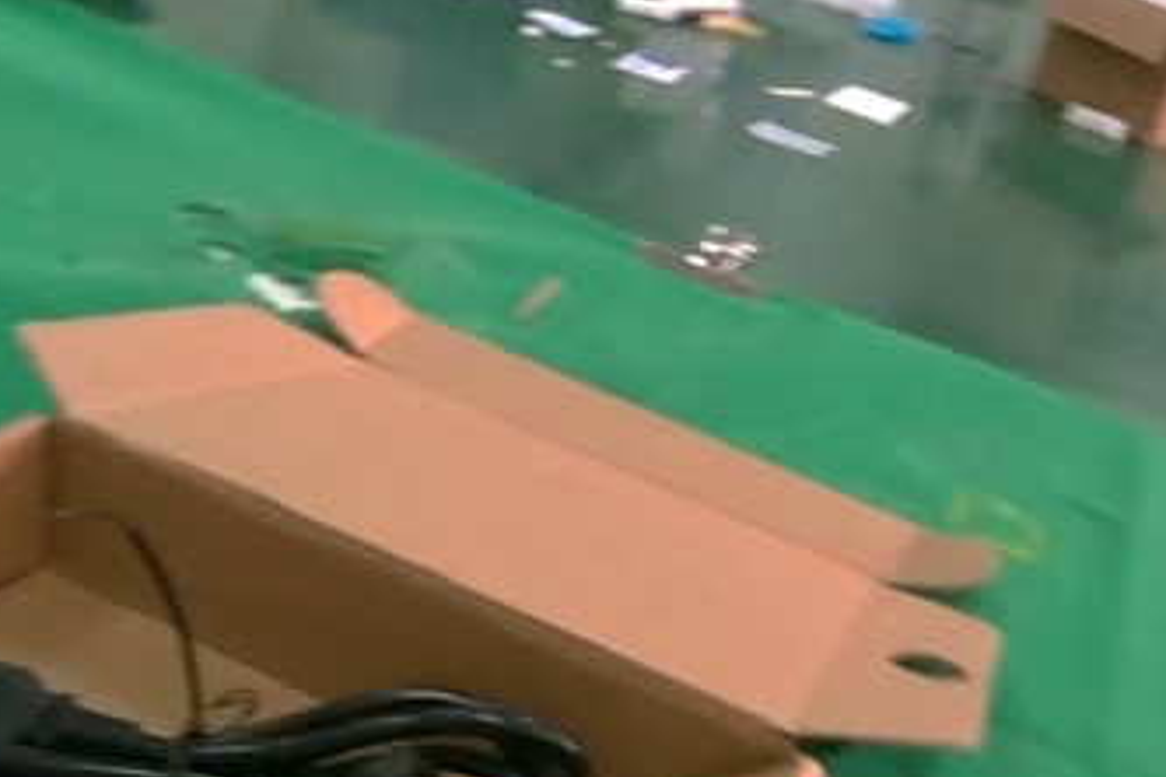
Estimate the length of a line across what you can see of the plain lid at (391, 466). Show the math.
Physical size ≈ 32.0 cm
Edge pixels: (52, 323), (987, 719)
Size in the image = √((987 - 52)² + (719 - 323)²) = 1015 px
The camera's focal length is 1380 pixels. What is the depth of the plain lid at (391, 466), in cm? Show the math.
Depth = focal length × physical size / size in the image = 1380 × 32.0 / 1015 = 43.5 cm
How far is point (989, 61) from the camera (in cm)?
445.4
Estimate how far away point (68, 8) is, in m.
0.830
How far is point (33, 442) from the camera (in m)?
0.392
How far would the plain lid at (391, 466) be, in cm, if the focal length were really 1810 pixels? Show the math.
Depth = focal length × physical size / size in the image = 1810 × 32.0 / 1015 = 57.1 cm
